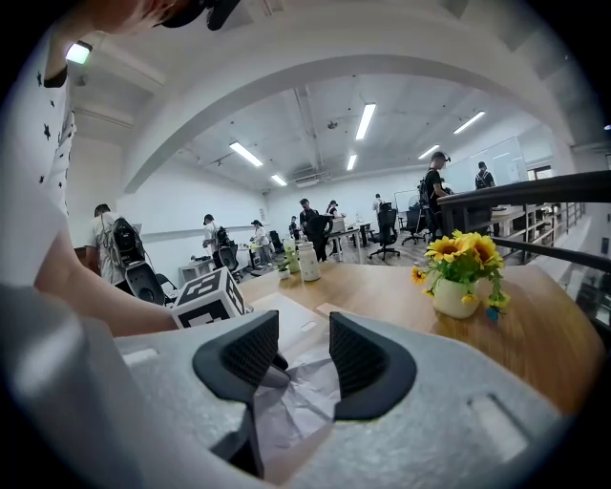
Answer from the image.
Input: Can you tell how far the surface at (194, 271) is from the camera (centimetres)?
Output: It's about 271.4 centimetres away.
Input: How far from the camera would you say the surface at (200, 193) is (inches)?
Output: Close to 121.1 inches.
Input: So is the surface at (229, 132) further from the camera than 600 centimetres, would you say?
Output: No.
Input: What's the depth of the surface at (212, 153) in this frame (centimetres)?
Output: 287.8 centimetres.
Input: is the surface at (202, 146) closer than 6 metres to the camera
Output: Yes.
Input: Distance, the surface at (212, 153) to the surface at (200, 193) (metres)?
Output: I'd say 1.043 metres.
